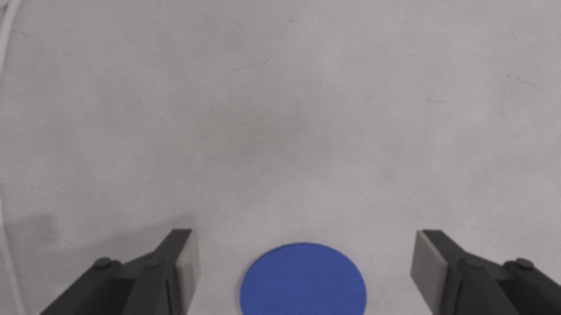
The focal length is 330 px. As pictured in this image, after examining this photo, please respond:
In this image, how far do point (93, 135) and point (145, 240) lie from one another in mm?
81

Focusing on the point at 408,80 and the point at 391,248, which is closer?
the point at 408,80

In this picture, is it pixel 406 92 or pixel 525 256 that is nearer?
pixel 406 92

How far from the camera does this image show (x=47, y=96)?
208 mm

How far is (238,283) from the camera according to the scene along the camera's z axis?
0.250 meters

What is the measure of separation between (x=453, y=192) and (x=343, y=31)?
0.131 metres

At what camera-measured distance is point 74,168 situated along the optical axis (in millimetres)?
223

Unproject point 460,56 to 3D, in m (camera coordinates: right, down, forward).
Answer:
(0.108, -0.061, 0.199)

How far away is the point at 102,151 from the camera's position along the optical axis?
219mm

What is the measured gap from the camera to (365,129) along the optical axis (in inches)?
8.39

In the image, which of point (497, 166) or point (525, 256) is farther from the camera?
point (525, 256)

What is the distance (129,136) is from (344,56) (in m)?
0.145

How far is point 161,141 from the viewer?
8.53 inches

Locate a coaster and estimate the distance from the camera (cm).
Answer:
[303,283], 24.4 cm

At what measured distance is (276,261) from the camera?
23.9 cm

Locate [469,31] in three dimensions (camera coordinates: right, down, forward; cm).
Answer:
(11.1, -7.4, 19.4)

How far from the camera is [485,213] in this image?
0.230m

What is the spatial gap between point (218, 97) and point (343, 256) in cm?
14.0
